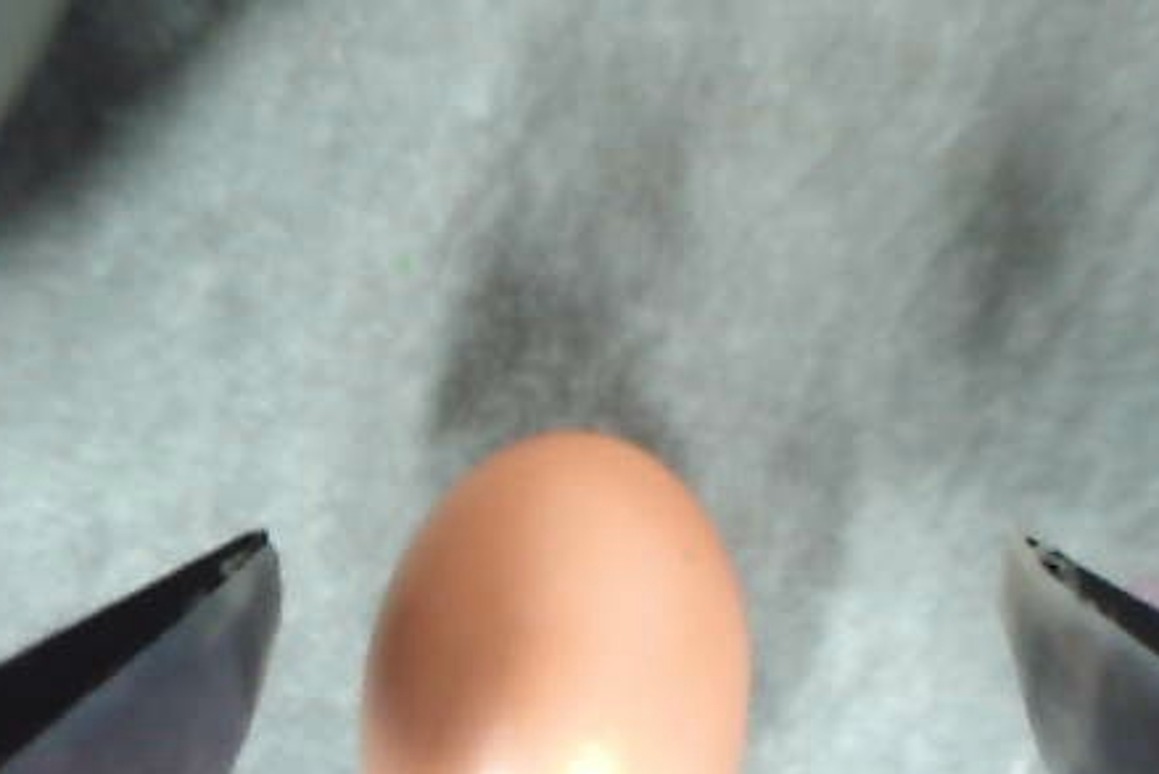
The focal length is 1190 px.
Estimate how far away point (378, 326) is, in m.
0.155
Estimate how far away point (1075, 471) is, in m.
0.148
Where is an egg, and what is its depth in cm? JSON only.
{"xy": [558, 696], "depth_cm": 11.9}
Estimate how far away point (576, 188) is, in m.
0.151
